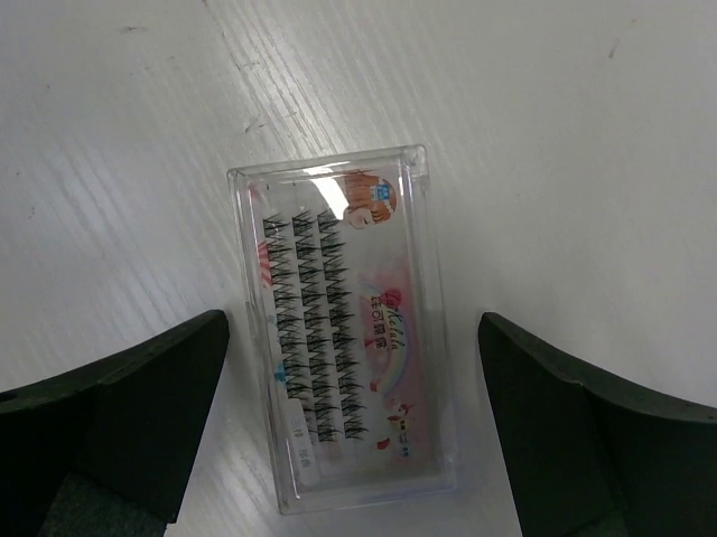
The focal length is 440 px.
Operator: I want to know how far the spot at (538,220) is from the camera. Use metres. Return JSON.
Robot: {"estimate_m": 0.151}
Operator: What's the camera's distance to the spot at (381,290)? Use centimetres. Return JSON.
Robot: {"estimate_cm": 15.1}
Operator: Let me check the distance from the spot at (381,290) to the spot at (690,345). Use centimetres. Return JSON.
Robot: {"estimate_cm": 11.3}
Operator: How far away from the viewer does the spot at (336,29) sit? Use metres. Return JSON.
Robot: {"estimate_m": 0.145}
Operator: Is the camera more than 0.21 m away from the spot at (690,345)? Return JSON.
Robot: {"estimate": false}
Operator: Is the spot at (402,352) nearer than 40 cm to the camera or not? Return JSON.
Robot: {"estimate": true}
